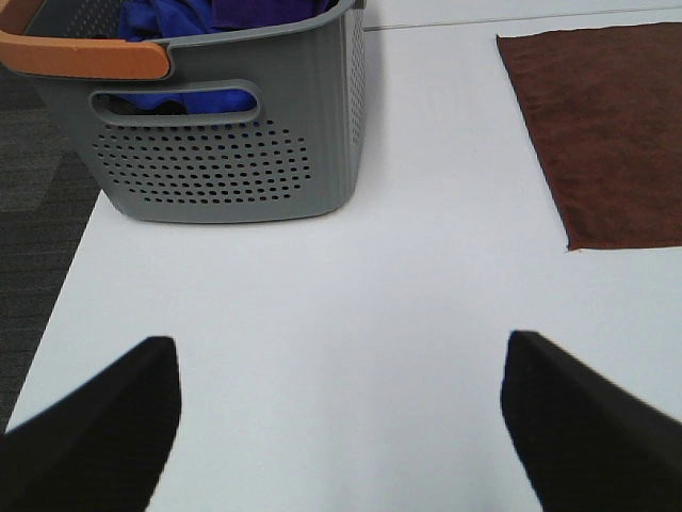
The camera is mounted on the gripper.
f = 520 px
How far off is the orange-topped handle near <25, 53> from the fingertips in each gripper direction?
Left 0.199m, up 0.059m, forward 0.263m.
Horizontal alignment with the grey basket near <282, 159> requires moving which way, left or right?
Left.
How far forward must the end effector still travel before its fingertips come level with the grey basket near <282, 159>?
0.310m.
